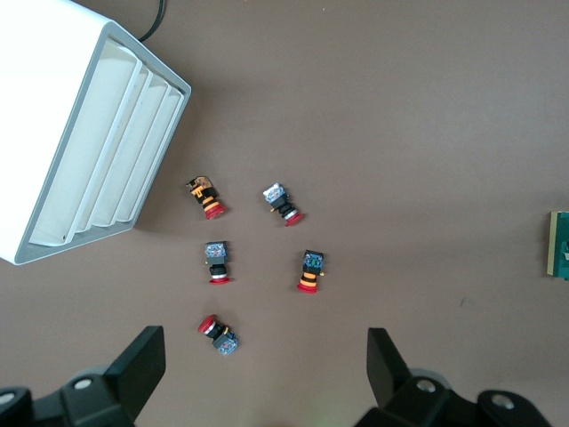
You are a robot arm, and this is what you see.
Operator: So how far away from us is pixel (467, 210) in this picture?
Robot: ~643 mm.
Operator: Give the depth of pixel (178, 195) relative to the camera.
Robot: ~646 mm.
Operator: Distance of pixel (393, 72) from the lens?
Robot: ~616 mm.
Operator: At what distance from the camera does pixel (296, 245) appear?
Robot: ~654 mm.
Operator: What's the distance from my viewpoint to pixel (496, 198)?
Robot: ~640 mm.
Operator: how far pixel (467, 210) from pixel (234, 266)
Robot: ~452 mm.
